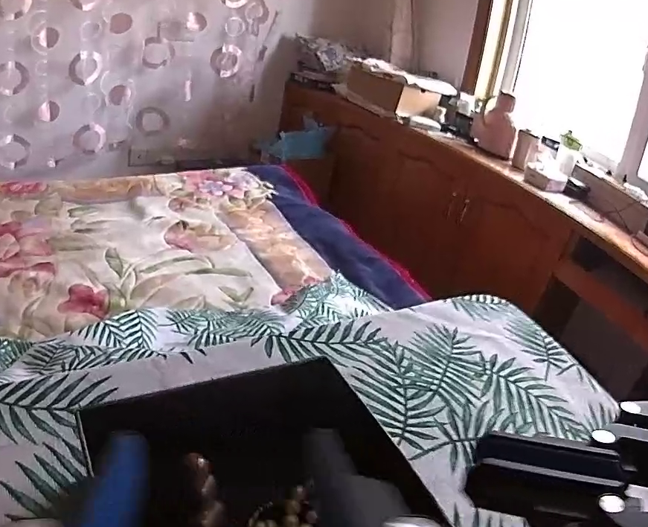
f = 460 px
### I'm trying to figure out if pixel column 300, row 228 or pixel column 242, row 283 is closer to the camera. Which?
Pixel column 242, row 283

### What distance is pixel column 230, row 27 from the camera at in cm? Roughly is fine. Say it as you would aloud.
One hundred eighty-two centimetres

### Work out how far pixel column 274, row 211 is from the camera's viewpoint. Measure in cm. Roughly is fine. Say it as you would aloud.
One hundred twenty-four centimetres

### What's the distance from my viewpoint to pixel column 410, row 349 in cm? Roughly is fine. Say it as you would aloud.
Thirty-six centimetres

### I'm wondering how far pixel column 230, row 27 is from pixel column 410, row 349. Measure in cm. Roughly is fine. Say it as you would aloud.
One hundred ninety centimetres

